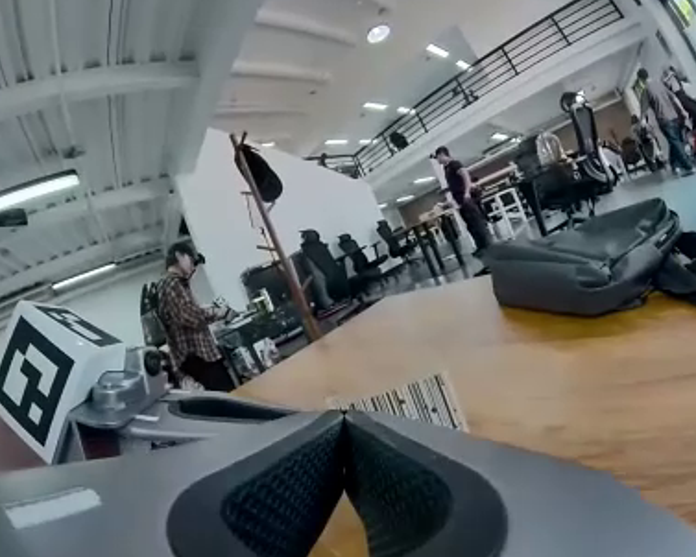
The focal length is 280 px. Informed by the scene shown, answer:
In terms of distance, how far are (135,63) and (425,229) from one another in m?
3.488

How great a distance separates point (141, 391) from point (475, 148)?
660.5 cm

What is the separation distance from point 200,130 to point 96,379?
2.823m

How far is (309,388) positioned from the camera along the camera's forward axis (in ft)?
1.990

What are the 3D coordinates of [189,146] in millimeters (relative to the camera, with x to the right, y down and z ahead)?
(-1571, -1300, 2380)

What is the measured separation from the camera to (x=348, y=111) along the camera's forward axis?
5.276m

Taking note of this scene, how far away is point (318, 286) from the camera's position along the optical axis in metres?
2.767

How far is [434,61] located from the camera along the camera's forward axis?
15.736ft

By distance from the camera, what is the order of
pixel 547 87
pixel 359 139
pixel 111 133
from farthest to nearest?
pixel 359 139
pixel 547 87
pixel 111 133

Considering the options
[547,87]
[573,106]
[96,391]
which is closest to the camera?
[96,391]

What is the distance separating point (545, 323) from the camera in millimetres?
417

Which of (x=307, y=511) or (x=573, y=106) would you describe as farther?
(x=573, y=106)

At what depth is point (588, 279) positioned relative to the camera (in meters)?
0.350

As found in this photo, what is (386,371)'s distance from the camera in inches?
20.99

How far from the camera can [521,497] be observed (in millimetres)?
47

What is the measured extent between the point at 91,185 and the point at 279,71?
3.402 m

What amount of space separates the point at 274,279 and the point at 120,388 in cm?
311.1

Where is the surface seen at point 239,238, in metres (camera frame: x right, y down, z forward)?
(-1.319, -0.477, 3.229)

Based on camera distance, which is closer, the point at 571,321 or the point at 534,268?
the point at 571,321

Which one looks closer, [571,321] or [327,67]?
[571,321]

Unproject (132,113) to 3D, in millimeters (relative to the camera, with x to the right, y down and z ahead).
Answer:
(-1854, -1409, 1819)

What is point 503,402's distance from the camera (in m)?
0.298

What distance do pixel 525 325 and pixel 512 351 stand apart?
85 mm
